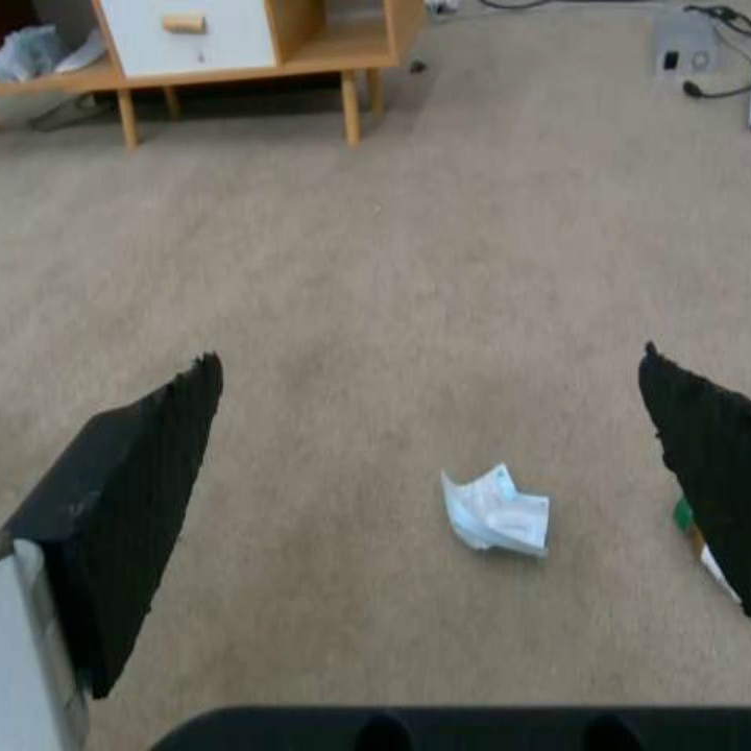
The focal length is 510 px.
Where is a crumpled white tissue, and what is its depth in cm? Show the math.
Position in the image: (497, 511)
Opposite edges: (443, 505), (550, 513)
Size in the image = sqrt((550 - 443)^2 + (513 - 505)^2) = 107 px
True size ≈ 11.7 cm
Depth = focal length * true size / size in the image = 510 * 11.7 / 107 = 55.8 cm
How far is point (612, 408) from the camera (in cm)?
65.9
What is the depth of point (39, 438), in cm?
78.6
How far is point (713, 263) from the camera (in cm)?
80.6
